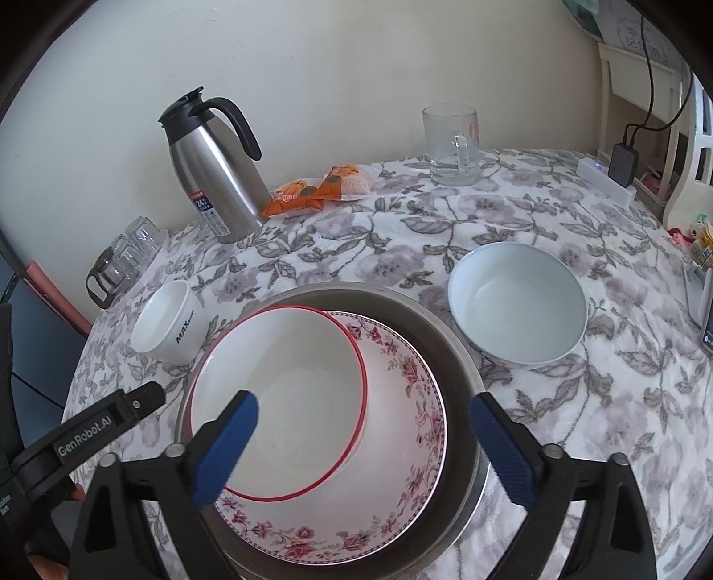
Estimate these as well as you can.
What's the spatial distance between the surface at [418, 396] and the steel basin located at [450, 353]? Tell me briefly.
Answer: The distance is about 1.4in.
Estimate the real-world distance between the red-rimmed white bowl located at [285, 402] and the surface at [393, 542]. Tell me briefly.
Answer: My estimate is 5.0in.
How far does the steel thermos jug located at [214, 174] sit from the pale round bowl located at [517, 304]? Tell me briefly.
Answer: I'd say 17.2in.
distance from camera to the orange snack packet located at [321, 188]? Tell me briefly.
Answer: The camera is 15.0in from the orange snack packet located at [321, 188].
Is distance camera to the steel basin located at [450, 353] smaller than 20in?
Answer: yes
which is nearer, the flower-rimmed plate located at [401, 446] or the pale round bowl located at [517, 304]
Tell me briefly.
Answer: The flower-rimmed plate is closer to the camera.
